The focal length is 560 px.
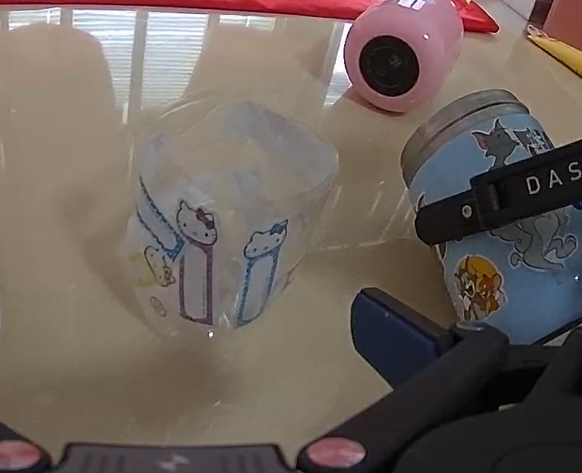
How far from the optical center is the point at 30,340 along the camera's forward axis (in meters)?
0.21

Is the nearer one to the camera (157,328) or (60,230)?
(157,328)

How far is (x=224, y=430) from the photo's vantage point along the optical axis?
212 millimetres

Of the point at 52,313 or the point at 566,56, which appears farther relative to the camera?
the point at 566,56

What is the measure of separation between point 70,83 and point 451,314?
0.921ft

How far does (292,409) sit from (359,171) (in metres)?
0.17

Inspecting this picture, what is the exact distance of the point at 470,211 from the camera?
21.2 centimetres

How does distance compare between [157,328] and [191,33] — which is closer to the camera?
[157,328]

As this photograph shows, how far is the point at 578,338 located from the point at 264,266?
115 millimetres

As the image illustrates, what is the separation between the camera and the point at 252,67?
1.363ft

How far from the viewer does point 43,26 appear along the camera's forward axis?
1.276 ft

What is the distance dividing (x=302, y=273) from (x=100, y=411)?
12.3 centimetres

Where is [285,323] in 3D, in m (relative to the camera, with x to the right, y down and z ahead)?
(-0.002, 0.040, 0.257)

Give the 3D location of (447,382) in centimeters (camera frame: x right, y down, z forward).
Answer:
(2.6, 2.4, 8.7)

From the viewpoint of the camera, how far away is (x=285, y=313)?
261 millimetres

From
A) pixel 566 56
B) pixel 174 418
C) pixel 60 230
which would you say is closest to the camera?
pixel 174 418

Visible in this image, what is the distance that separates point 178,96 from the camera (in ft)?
1.19

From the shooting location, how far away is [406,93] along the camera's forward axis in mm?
389

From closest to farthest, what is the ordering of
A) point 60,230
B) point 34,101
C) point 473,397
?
point 473,397 < point 60,230 < point 34,101

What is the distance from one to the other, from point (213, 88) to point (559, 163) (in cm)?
27.0

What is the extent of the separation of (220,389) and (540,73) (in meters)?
0.54

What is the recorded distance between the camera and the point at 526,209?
181mm

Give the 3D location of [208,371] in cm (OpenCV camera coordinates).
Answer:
(-3.3, 5.7, 22.8)
